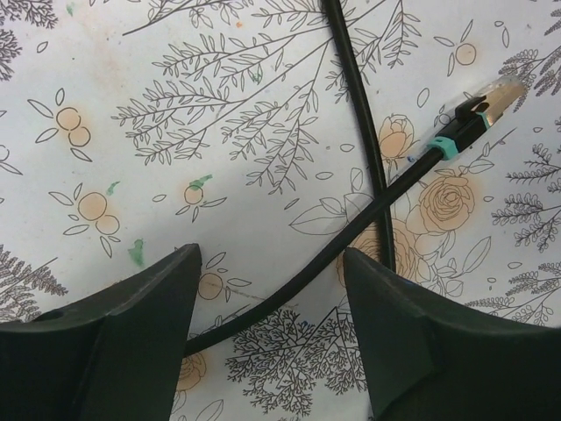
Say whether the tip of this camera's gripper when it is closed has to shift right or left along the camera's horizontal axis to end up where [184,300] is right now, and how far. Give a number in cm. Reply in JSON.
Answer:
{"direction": "left", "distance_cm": 3.2}

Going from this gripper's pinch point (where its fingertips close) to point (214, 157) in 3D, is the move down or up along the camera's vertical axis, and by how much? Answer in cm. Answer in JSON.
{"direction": "up", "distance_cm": 4.2}

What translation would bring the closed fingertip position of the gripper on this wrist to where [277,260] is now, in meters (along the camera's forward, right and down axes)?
(0.006, 0.003, 0.003)

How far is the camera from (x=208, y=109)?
14.2 cm

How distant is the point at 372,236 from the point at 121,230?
111 mm

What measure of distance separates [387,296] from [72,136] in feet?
0.44

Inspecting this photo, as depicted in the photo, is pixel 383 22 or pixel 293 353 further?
pixel 293 353

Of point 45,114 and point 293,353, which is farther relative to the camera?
point 293,353

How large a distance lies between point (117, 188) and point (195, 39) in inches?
2.71

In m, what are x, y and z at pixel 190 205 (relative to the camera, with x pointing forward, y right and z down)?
(0.148, -0.036, -0.003)

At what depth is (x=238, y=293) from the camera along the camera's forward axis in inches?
6.17

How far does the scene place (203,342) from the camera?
0.16m

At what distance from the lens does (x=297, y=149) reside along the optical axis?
0.15 metres

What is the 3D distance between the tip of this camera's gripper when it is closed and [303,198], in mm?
29

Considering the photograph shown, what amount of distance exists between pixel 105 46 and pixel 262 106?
66mm

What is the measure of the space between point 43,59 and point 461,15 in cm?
17.3

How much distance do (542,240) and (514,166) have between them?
40 mm

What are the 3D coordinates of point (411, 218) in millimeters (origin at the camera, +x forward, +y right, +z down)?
(157, 63, 2)

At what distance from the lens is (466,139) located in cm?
13.9

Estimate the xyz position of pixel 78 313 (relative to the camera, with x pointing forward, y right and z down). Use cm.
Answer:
(7.5, -4.3, 2.2)

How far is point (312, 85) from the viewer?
0.14m

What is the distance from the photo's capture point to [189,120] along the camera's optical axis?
0.468ft

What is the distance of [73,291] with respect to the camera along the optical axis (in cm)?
15.1

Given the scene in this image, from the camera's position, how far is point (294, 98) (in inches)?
5.68
